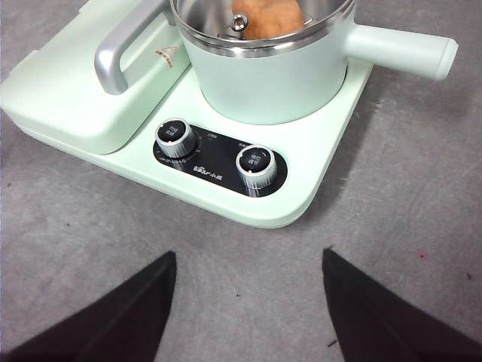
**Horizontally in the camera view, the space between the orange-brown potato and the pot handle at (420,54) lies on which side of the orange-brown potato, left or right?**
Right

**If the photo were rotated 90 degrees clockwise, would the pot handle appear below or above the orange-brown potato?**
Below

